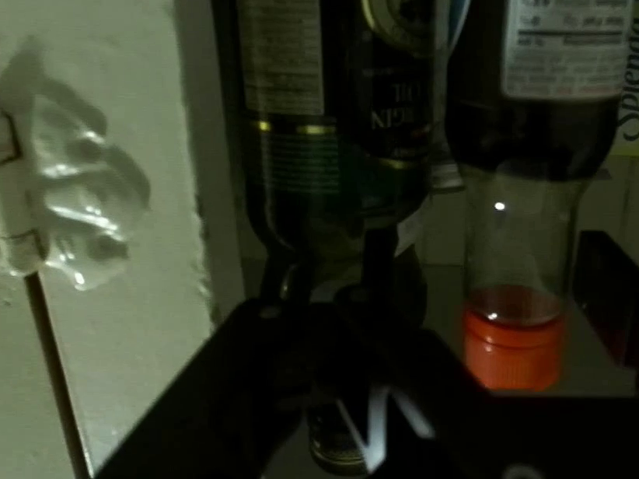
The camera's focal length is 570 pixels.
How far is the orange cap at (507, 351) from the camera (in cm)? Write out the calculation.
Physical span ≈ 3.0 cm
Edge pixels: (464, 347), (561, 356)
Apparent span = √((561 - 464)² + (356 - 347)²) = 97 px
Distance = focal length × physical span / apparent span = 570 × 3.0 / 97 = 17.6 cm
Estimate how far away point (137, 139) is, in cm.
12.7
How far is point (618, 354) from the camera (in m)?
0.139
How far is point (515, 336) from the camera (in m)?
0.170
